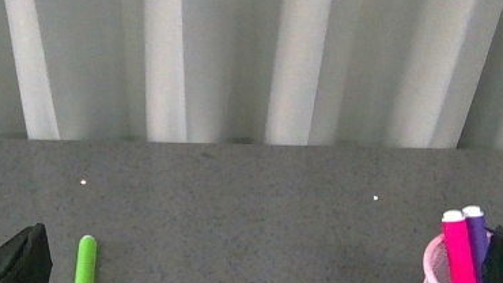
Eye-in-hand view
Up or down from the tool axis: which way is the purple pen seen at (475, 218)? down
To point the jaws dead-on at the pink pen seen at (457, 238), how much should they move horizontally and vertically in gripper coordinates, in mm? 148 to the right and 160 down
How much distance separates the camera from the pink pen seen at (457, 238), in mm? 344
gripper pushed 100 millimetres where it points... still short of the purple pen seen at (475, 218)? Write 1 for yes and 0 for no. 1
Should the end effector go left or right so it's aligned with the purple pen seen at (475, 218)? right
